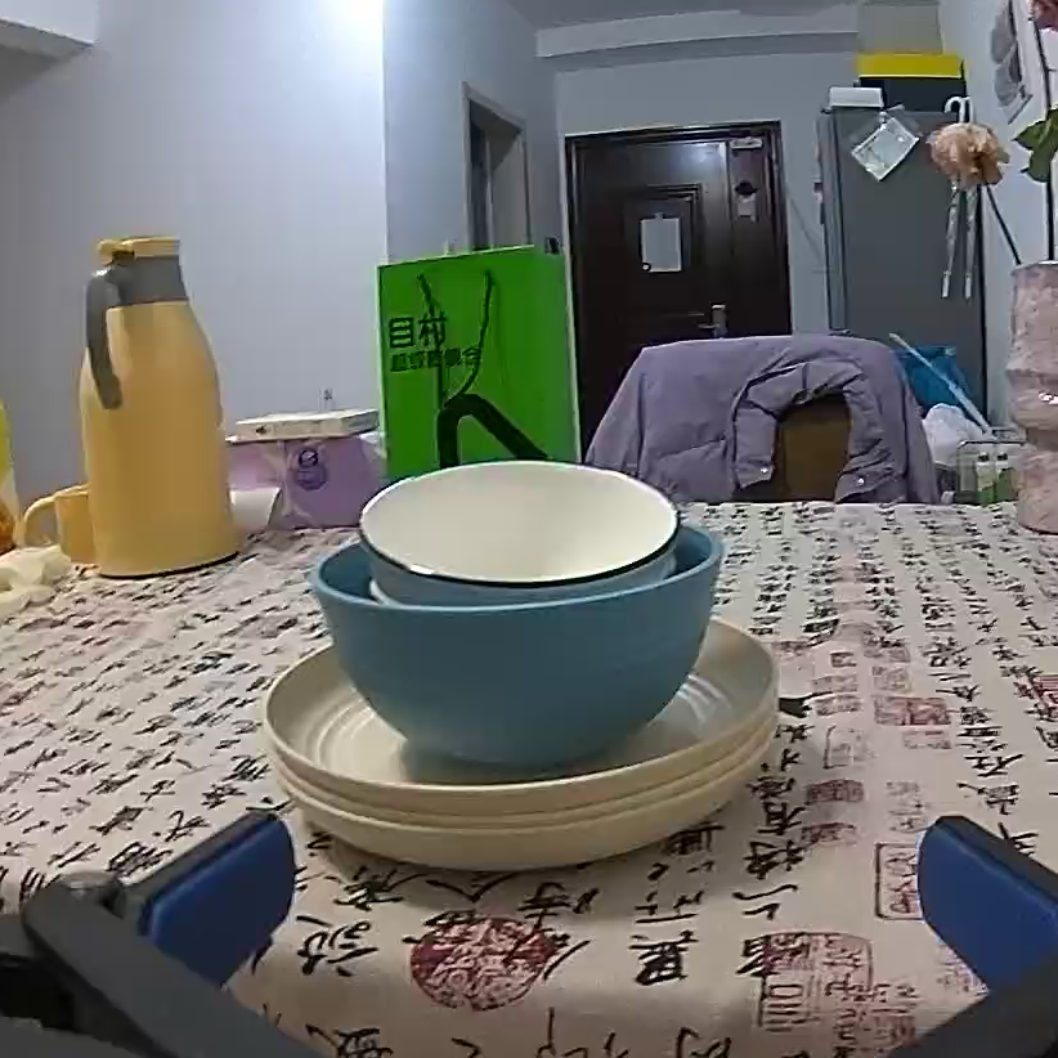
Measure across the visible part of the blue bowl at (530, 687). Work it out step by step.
Real span ~ 12.3 cm
Edges: (342, 662), (702, 642)
Apparent span = sqrt((702 - 342)**2 + (662 - 642)**2) = 361 px
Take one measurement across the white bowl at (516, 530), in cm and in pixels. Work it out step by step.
Real span ~ 11.5 cm
Edges: (362, 542), (677, 520)
Apparent span = sqrt((677 - 362)**2 + (542 - 520)**2) = 316 px
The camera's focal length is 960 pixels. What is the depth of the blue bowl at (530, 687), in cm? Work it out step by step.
Distance = focal length * real span / apparent span = 960 * 12.3 / 361 = 32.7 cm
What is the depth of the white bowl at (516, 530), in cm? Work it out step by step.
Distance = focal length * real span / apparent span = 960 * 11.5 / 316 = 34.9 cm
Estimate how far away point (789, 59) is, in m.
4.635
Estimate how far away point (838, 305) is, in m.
3.331
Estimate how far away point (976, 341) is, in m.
3.205
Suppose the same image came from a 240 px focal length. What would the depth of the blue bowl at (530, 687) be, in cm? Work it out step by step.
Distance = focal length * real span / apparent span = 240 * 12.3 / 361 = 8.2 cm
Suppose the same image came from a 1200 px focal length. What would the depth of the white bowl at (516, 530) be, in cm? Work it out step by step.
Distance = focal length * real span / apparent span = 1200 * 11.5 / 316 = 43.7 cm
